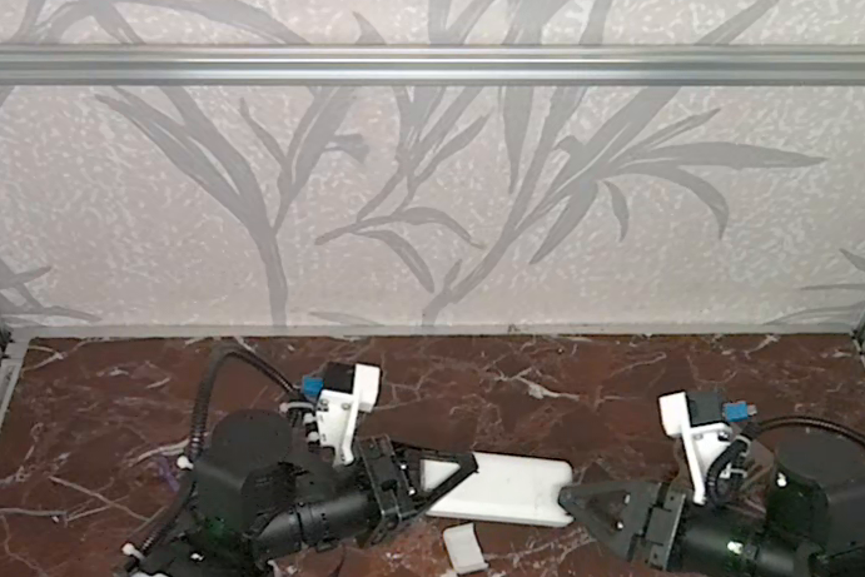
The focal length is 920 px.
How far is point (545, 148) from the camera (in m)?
1.084
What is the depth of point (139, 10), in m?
0.948
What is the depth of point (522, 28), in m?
0.972
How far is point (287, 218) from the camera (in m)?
1.155
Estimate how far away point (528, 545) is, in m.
1.041
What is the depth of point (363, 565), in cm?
102.8
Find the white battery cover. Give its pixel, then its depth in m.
(463, 546), 1.037 m
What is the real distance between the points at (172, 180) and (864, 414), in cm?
91.3
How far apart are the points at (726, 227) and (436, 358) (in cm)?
40.7
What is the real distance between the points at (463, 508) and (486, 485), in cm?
3.6
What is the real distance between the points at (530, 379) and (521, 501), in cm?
45.7
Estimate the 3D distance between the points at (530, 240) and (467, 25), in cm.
30.4
